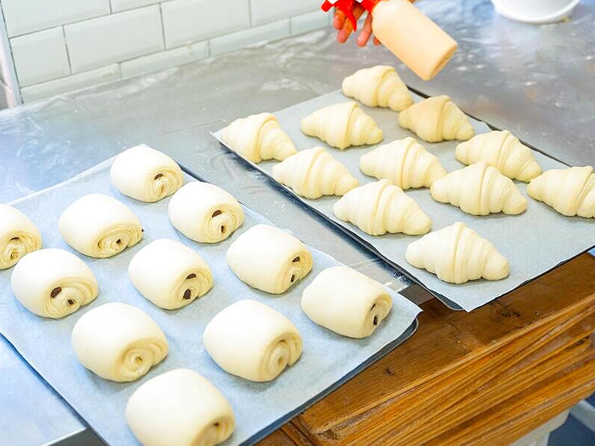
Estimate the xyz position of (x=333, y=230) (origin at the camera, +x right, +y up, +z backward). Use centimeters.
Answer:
(7, -1, -149)

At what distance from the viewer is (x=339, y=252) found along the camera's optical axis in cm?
142

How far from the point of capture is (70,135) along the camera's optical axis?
181cm

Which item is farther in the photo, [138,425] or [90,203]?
[90,203]

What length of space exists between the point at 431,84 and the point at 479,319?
0.82 metres

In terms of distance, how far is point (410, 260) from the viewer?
136cm

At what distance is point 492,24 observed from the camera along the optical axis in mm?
2392

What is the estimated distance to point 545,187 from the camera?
1494 mm

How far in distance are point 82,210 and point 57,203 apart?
164 millimetres

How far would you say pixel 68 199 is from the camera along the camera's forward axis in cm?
154

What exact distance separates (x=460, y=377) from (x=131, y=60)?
1292 mm

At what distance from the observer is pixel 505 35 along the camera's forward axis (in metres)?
2.32

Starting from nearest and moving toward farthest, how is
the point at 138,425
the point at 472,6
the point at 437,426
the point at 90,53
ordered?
1. the point at 138,425
2. the point at 437,426
3. the point at 90,53
4. the point at 472,6

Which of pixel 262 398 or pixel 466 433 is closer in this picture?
pixel 262 398

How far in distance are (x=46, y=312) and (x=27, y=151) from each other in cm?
63

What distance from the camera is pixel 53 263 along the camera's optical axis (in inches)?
50.1

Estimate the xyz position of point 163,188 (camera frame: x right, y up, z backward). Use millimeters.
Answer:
(-282, 73, -1553)

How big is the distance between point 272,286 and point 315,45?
1.17 m

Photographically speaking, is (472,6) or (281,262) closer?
(281,262)

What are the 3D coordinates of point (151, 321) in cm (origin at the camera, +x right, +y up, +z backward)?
(-23, -16, -118)

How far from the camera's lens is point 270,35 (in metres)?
2.34

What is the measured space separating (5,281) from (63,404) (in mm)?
335

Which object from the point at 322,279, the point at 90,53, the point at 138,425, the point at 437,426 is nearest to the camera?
the point at 138,425
